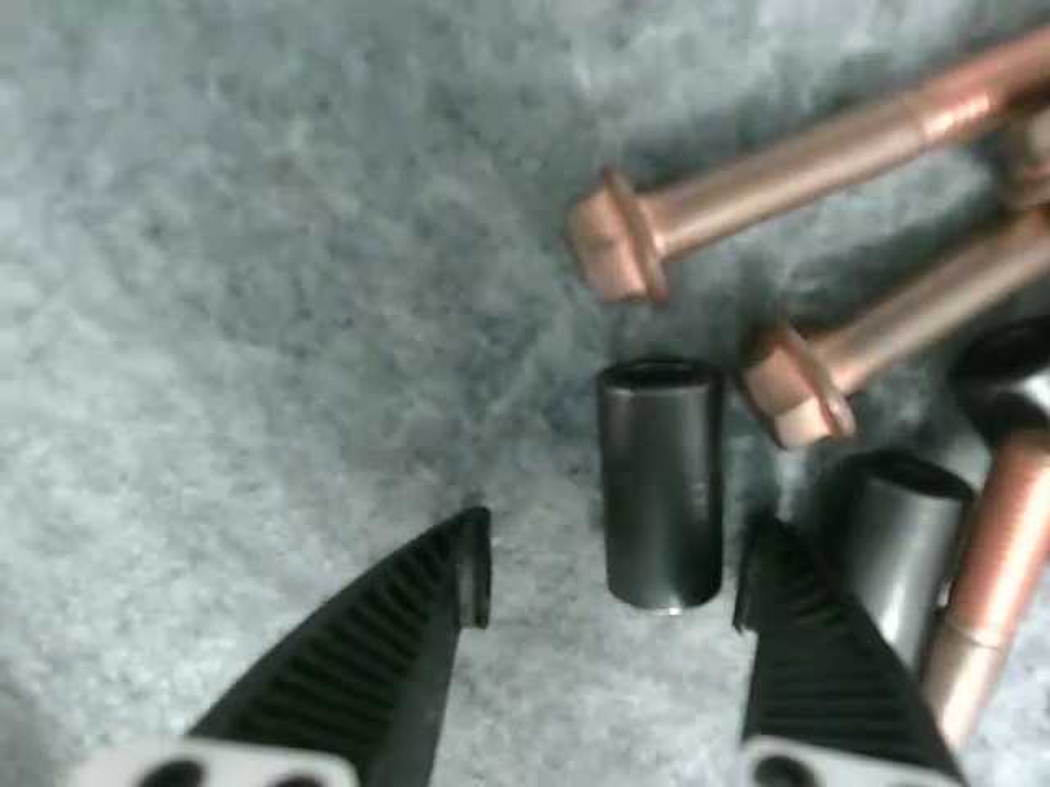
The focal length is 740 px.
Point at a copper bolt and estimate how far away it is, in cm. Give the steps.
Position in the image: (625, 233)
Edge pixels: (576, 255), (1003, 114)
Size in the image = sqrt((1003 - 576)**2 + (255 - 114)**2) = 450 px
Physical size ~ 5.5 cm
Distance = focal length * physical size / size in the image = 740 * 5.5 / 450 = 9.0 cm
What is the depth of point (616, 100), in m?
0.10
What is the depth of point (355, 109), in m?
0.10
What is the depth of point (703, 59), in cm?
9.7
